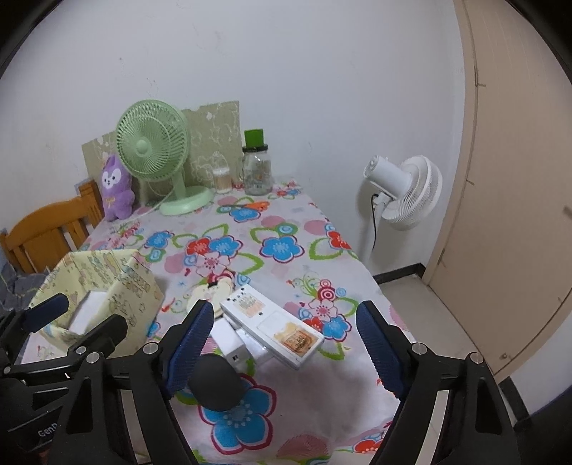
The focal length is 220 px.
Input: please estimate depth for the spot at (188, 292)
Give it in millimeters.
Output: 319
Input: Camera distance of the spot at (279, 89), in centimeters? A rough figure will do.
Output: 57
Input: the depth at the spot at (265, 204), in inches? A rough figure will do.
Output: 22
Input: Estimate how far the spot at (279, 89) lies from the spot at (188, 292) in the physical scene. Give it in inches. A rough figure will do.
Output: 25
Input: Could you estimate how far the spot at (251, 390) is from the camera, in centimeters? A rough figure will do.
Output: 20
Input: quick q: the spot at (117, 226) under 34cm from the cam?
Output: No
